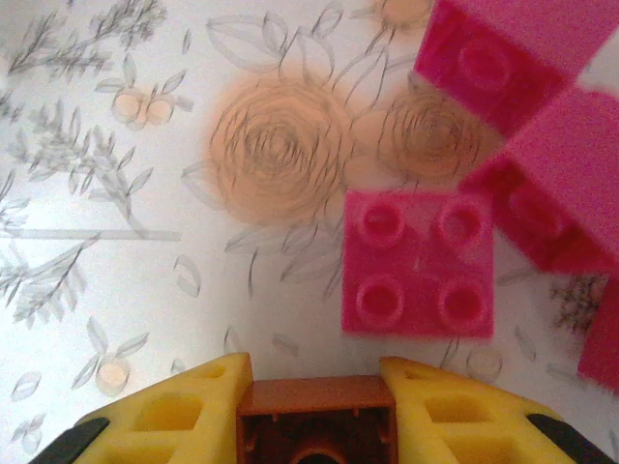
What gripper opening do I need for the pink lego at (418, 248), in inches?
I'd put it at 1.2 inches.

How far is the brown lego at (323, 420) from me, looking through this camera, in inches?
Its depth is about 3.2 inches.

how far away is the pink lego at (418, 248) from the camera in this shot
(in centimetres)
Approximately 7.8 centimetres.

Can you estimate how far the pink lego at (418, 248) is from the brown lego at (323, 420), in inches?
Close to 1.7 inches.

